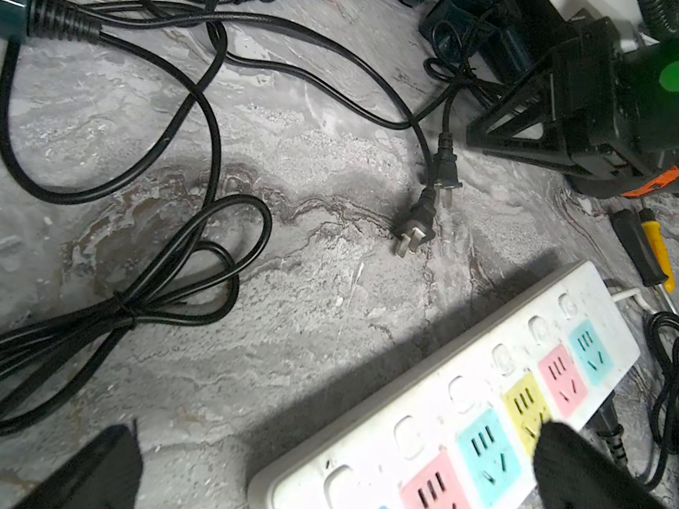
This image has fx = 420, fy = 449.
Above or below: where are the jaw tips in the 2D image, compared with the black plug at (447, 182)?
Below
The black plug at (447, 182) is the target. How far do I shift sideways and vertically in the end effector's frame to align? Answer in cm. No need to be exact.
8 cm right, 3 cm down
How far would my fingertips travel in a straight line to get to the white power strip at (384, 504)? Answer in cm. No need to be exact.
Around 11 cm
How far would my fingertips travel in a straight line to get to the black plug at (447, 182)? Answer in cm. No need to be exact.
Around 24 cm
